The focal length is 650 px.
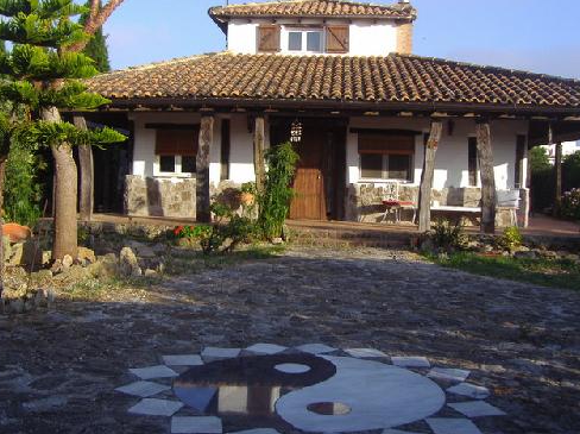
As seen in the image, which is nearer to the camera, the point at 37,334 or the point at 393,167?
the point at 37,334

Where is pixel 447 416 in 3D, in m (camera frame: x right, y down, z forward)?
(0.94, 1.20, 3.92)

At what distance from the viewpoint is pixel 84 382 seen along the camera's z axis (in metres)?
4.48

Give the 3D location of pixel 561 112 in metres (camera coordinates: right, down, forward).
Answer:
(5.32, -2.05, 12.65)

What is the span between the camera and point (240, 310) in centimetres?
687

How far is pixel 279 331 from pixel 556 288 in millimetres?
4448

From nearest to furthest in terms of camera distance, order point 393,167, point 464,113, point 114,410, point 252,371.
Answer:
point 114,410 → point 252,371 → point 464,113 → point 393,167

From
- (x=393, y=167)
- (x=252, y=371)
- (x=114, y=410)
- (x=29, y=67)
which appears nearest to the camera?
(x=114, y=410)

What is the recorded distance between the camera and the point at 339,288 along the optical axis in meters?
8.24

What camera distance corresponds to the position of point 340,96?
1280 cm

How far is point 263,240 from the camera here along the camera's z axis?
12279 mm

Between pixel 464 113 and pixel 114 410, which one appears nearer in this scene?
pixel 114 410

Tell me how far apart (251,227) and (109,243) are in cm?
266

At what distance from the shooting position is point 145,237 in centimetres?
1269

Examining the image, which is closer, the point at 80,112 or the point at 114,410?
the point at 114,410

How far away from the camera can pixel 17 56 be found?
613 centimetres

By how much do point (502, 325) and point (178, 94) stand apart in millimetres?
8841

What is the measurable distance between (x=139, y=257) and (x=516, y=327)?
19.8ft

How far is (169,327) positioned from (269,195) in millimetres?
6153

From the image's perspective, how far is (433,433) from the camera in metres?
3.64

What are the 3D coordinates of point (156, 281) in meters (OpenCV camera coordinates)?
(-1.70, 0.81, 8.29)

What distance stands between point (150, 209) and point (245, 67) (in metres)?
4.13

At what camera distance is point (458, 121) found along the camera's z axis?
15.0 metres
